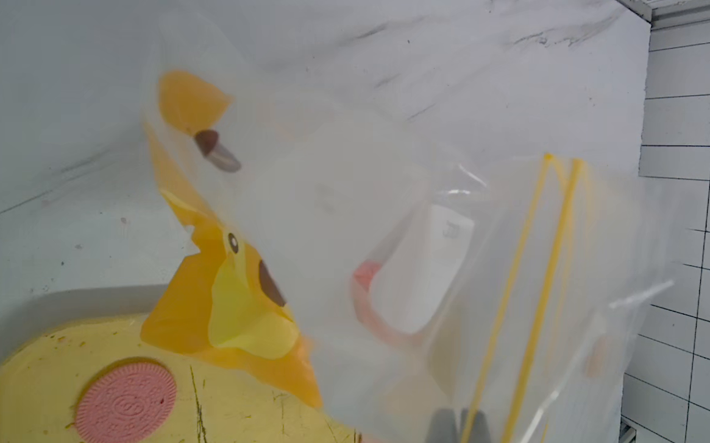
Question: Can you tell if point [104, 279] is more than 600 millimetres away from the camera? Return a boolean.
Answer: False

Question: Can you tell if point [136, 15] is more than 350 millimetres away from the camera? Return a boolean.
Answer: False

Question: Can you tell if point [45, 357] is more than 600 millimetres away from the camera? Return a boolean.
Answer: False

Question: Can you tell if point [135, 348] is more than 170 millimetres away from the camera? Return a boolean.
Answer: True

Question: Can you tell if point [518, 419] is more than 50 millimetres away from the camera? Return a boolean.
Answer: True

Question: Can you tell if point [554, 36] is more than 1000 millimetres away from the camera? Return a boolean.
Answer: False

